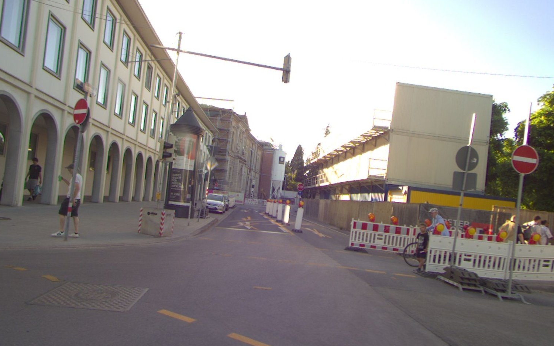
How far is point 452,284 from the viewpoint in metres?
8.37

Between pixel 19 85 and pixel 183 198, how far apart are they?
781cm

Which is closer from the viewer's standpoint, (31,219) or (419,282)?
(419,282)

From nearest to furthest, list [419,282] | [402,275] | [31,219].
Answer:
[419,282] < [402,275] < [31,219]

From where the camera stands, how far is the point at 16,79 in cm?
1262

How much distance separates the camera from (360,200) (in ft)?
73.4

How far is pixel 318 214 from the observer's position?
34.9m

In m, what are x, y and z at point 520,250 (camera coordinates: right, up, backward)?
(6.31, -1.93, -9.39)

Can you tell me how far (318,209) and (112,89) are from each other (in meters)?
20.8

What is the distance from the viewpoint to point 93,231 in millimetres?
9883

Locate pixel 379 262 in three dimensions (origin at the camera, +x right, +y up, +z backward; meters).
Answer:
(3.00, -2.52, -10.50)

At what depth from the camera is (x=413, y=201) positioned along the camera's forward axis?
1842 centimetres

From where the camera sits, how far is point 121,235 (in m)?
9.82

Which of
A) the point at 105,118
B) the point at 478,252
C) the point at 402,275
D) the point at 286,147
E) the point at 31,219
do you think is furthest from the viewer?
the point at 286,147

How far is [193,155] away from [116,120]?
7.70m

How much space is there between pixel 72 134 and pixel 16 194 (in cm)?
995

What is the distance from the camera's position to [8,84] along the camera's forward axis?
1240 cm

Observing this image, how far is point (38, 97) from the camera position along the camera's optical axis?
14089 mm

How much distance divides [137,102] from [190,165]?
36.3 ft

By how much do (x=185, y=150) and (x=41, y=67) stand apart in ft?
21.3

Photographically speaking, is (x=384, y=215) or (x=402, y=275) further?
(x=384, y=215)

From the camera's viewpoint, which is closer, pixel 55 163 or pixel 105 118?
pixel 55 163

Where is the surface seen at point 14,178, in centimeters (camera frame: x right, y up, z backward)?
(-948, -21, -1314)
